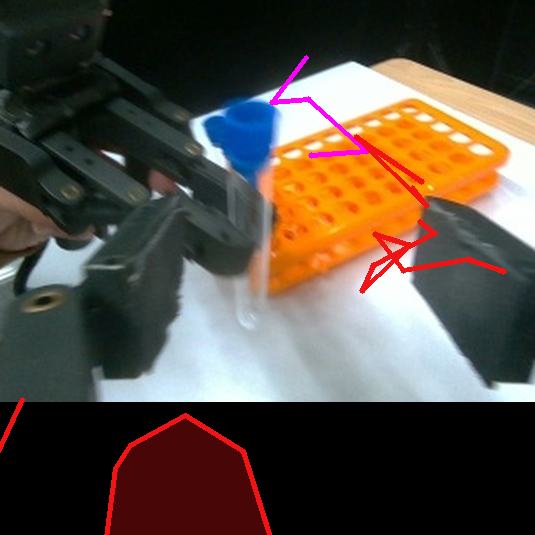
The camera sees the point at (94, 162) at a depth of 144 mm.
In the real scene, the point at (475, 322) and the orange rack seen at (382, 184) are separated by 237 mm, point to point.
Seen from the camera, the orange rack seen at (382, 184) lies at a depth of 308 mm.
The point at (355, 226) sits 284 mm from the camera.
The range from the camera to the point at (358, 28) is 1366 mm.
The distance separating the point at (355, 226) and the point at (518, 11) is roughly 1398 mm.
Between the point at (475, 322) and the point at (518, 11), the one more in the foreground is the point at (475, 322).
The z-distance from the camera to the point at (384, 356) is 253 mm.
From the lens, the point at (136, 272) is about 70 mm away.
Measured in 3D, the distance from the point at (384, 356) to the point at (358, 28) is 1346 mm.
